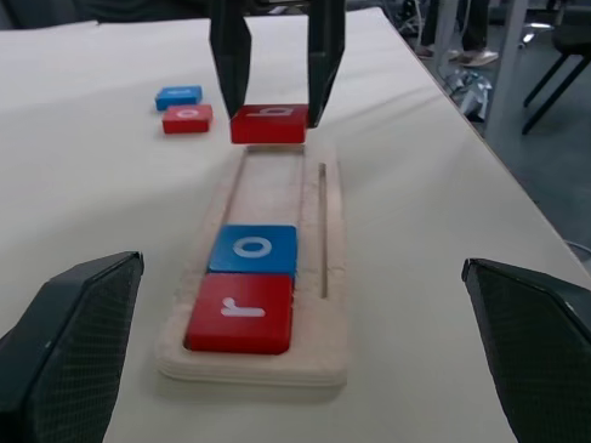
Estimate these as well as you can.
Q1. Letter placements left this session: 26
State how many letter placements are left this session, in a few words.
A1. 26 placements left

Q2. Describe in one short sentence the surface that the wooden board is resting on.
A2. The board is resting on a white table.

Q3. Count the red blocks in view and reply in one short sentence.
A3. There are three red blocks.

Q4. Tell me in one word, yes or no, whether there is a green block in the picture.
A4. No

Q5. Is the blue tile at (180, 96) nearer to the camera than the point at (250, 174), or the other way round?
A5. the point at (250, 174)

